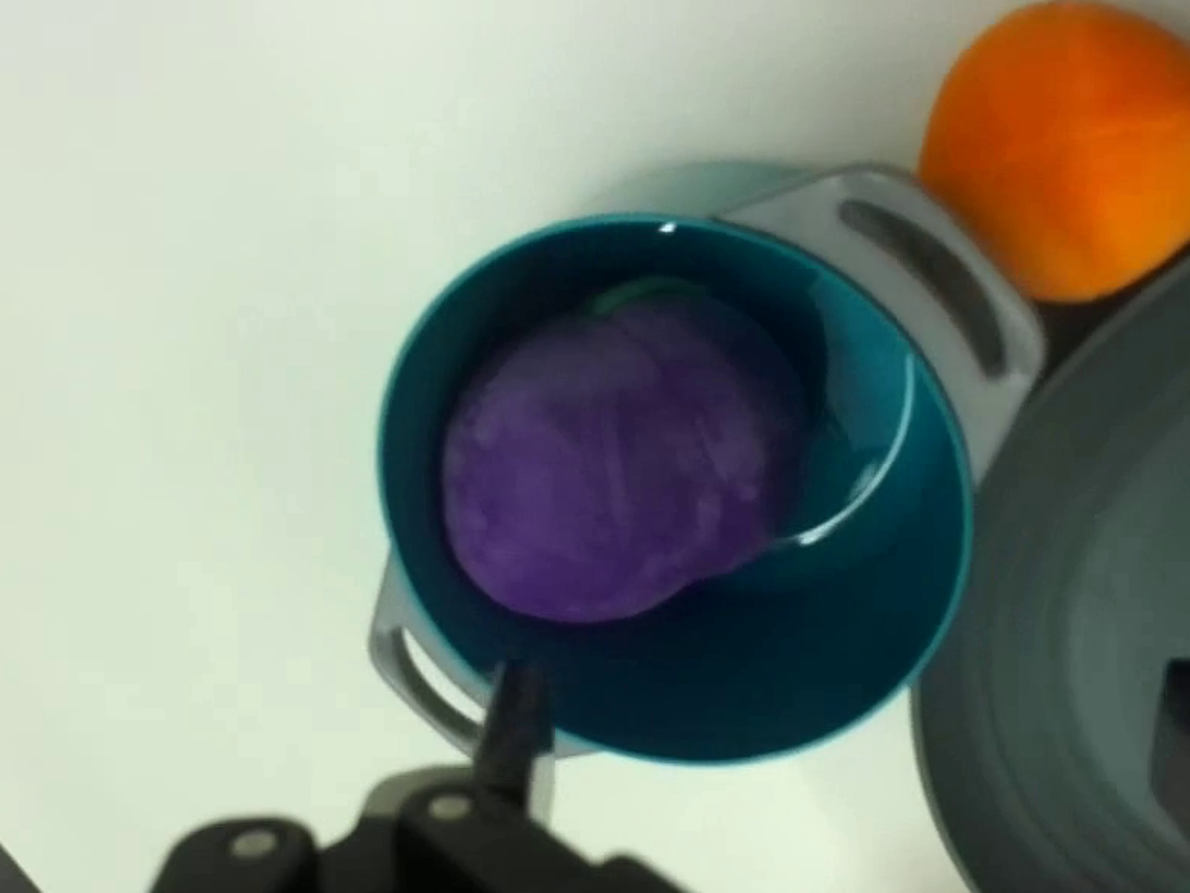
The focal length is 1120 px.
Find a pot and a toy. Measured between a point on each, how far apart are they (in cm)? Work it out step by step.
Pot: pixel (736, 693), depth: about 24.9 cm
Toy: pixel (621, 458), depth: about 21.8 cm
Offset across the image: about 5.6 cm
Depth offset = 24.9 - 21.8 = 3.1 cm
Distance = sqrt(offset across the image^2 + depth offset^2) = sqrt(5.6^2 + 3.1^2) = 6.4 cm
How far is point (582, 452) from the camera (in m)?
0.217
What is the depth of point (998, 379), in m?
0.183
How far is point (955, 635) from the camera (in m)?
0.271
